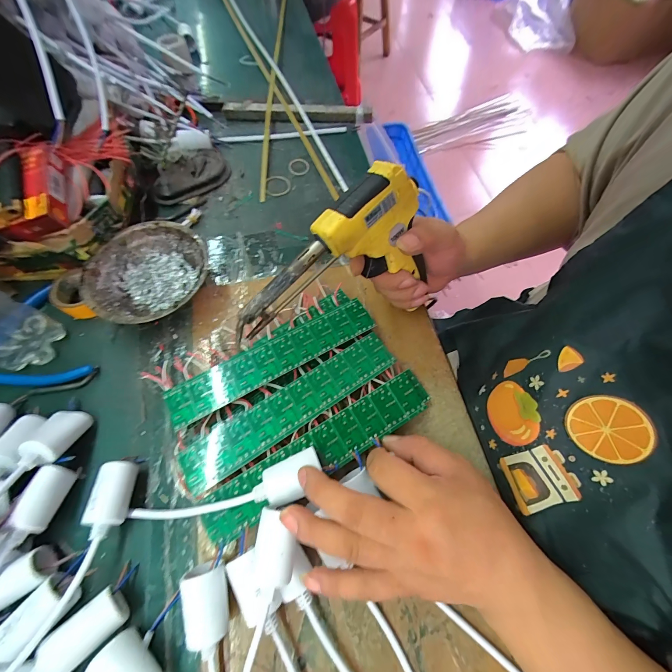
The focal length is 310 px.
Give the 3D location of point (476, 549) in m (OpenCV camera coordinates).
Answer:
(0.086, 0.131, 0.192)

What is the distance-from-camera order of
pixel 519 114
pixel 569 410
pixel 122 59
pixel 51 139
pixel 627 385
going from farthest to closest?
pixel 519 114 → pixel 122 59 → pixel 51 139 → pixel 569 410 → pixel 627 385

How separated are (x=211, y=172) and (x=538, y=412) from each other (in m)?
0.475

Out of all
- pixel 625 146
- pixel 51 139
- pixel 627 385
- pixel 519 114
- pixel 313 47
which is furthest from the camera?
pixel 519 114

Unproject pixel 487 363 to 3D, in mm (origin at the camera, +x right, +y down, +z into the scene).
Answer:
(160, 29, 328)

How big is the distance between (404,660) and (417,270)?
1.023ft

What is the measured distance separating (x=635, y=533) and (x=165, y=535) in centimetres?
34.5

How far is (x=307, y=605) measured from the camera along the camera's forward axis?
0.227 meters

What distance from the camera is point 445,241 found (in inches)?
10.96

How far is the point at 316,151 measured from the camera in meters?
0.468

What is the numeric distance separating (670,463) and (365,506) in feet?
0.599

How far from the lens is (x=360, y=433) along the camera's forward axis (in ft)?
0.891

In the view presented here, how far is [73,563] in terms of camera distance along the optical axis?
25.0 centimetres

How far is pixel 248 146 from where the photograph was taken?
0.480 metres

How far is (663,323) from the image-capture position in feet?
0.594

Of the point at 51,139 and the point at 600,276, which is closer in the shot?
the point at 600,276

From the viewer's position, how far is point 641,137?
0.789ft

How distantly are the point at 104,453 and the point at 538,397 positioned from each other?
375 millimetres

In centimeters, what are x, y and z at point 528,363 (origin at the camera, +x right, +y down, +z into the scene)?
(15.0, 2.2, 24.2)

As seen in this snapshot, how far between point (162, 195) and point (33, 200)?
0.142m

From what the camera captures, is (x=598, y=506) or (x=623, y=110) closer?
(x=598, y=506)

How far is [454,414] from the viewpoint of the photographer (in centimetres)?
30.6

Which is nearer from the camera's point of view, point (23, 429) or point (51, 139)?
point (23, 429)
